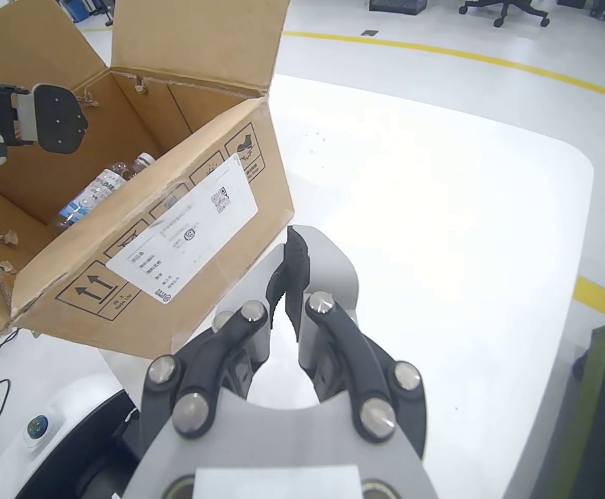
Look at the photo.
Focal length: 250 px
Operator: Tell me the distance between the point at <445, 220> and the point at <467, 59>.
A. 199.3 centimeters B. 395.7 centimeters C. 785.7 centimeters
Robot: A. 199.3 centimeters
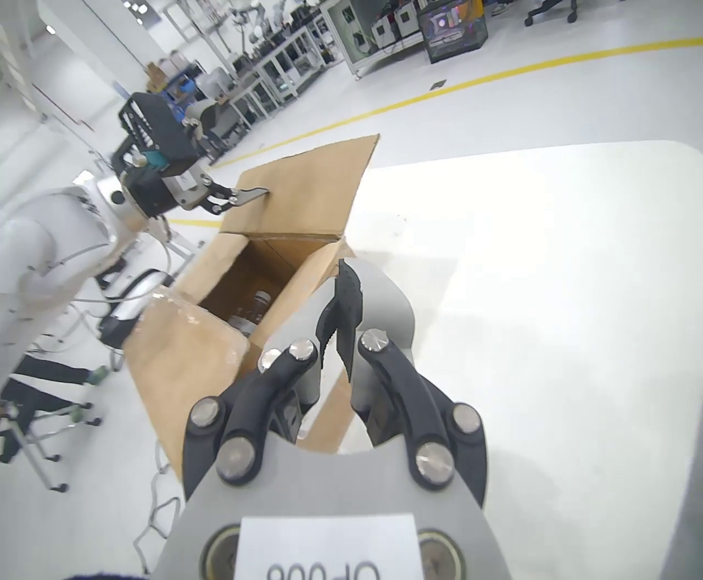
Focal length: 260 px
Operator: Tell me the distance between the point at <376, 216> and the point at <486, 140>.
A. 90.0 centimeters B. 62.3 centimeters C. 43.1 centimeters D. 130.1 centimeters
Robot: D. 130.1 centimeters
